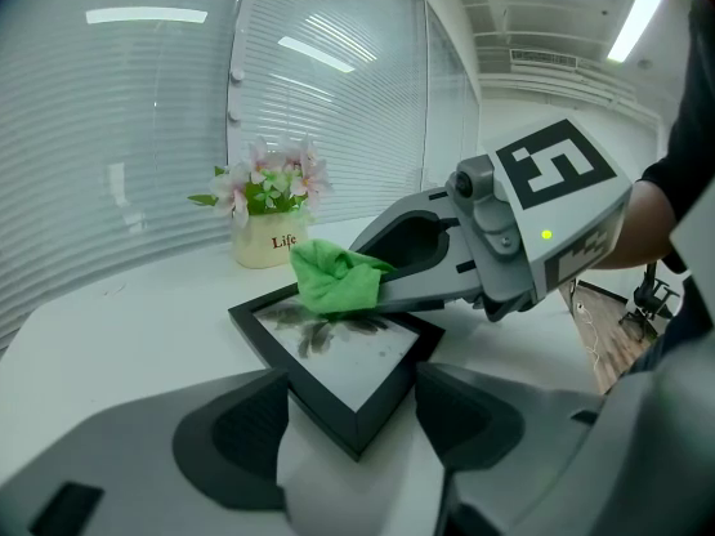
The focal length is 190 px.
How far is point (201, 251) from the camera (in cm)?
34.0
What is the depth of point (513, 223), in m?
0.09
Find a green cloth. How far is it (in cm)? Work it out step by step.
Location: (339, 280)
Edges: (292, 266), (376, 296)
Size in pixels = √((376 - 292)² + (296 - 266)²) = 89 px
Physical size ≈ 6.4 cm
Depth = focal length · physical size / size in pixels = 190 · 6.4 / 89 = 13.7 cm
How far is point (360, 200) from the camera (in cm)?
71.9
